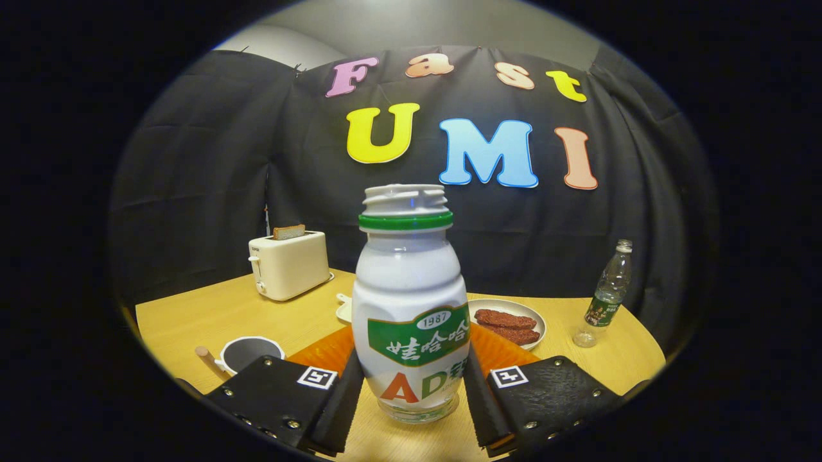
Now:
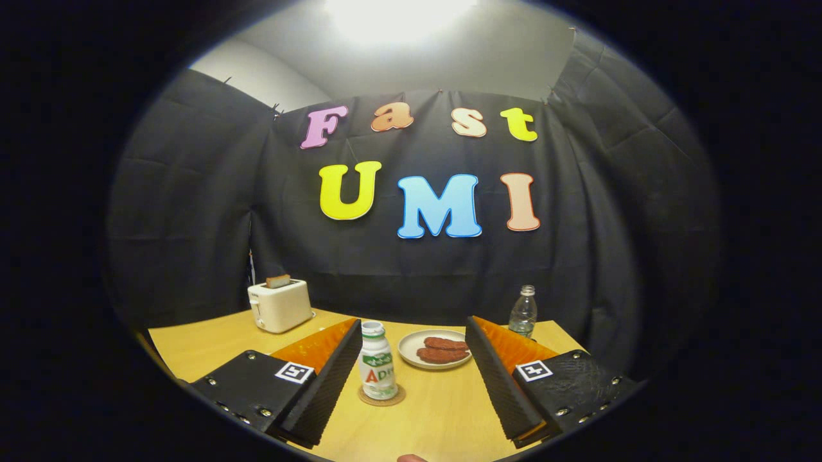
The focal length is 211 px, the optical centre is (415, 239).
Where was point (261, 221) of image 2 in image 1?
[279, 174]
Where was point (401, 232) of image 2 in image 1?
[443, 177]
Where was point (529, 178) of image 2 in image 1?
[584, 136]
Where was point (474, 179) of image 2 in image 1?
[527, 127]
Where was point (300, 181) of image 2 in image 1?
[324, 128]
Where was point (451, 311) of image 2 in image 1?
[498, 276]
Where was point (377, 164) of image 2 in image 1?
[415, 106]
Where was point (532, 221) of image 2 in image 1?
[590, 180]
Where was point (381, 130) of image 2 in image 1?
[417, 76]
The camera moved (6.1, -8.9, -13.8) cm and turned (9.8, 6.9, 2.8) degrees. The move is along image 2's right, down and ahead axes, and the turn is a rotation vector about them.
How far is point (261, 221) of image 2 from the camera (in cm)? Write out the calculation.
Match in image 1: (279, 174)
Lens distortion: too large to triangulate
Estimated depth ≈ 99.5 cm
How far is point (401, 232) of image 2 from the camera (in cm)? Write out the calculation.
Match in image 1: (443, 177)
Lens distortion: too large to triangulate
Estimated depth ≈ 88.4 cm
